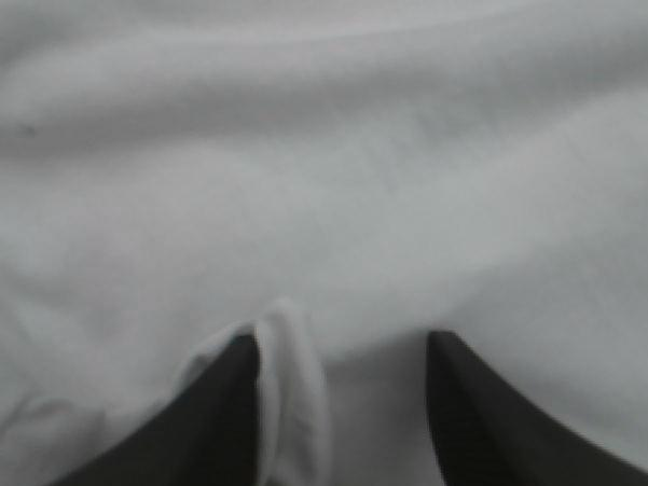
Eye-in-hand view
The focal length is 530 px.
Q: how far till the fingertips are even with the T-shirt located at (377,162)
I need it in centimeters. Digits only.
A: 3.1
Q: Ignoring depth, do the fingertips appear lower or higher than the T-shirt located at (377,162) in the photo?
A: lower
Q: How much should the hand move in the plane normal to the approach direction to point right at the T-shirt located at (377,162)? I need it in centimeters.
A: right by 0.8 and up by 4.1
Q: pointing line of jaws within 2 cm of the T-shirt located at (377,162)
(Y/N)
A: N
